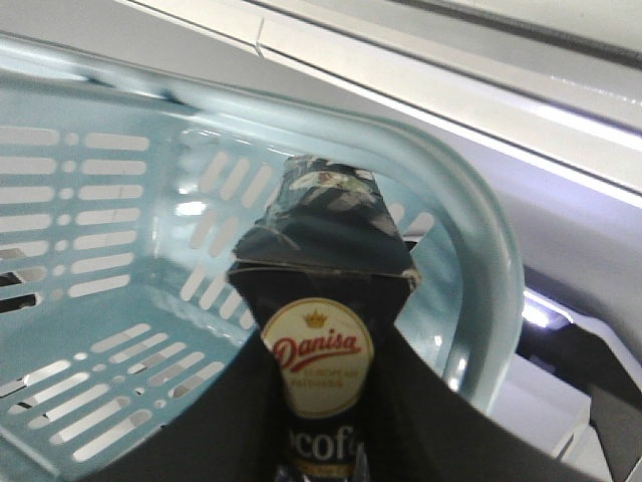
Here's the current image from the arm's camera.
the surface at (437, 216) depth estimate	14cm.
depth at the surface at (158, 373)	32cm.
the surface at (138, 393)–the surface at (162, 370) distance	2cm.
the surface at (162, 370) distance from lens	32cm.
